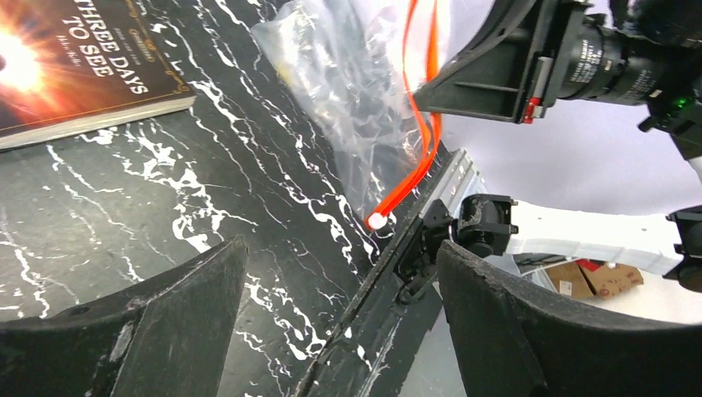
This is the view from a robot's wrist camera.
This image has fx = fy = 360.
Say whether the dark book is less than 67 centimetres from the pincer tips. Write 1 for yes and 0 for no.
1
